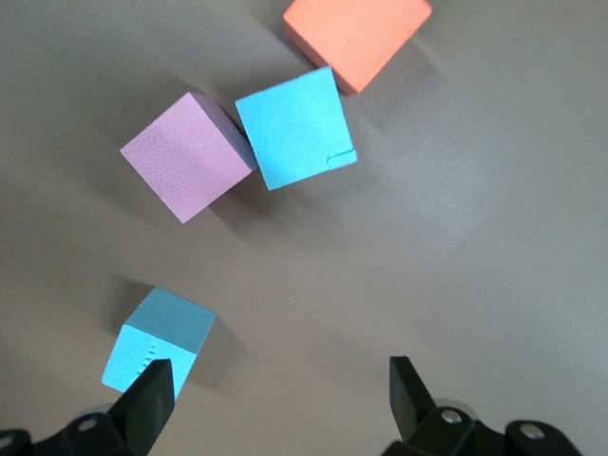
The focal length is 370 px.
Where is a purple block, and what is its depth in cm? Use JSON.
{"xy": [191, 154], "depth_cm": 22.9}
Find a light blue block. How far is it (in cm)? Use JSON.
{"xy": [294, 123], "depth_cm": 22.7}
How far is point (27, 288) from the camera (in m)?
0.323
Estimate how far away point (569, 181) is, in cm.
29.8
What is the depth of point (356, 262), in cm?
31.7
